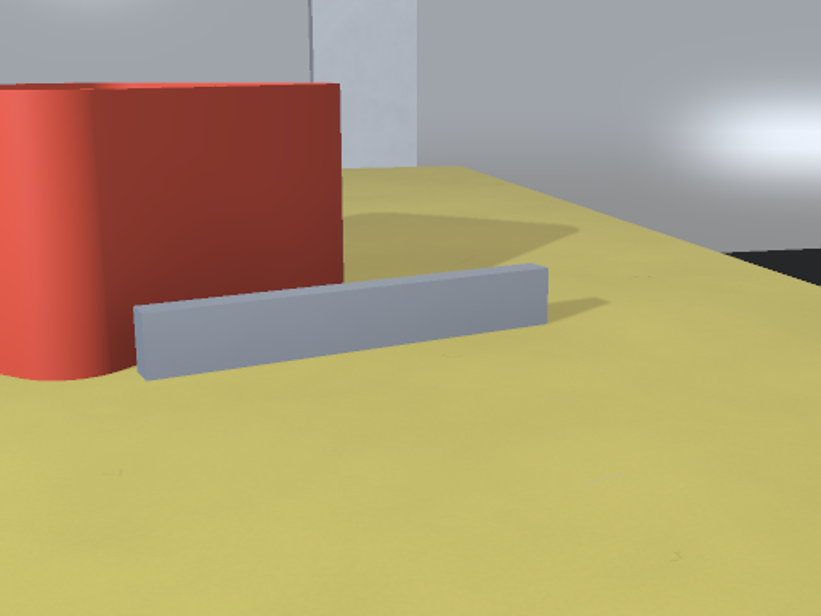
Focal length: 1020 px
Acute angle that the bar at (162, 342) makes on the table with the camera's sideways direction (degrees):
28
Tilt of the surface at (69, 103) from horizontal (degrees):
90
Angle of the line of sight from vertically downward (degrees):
77
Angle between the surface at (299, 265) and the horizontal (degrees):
90
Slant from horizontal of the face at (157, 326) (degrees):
90
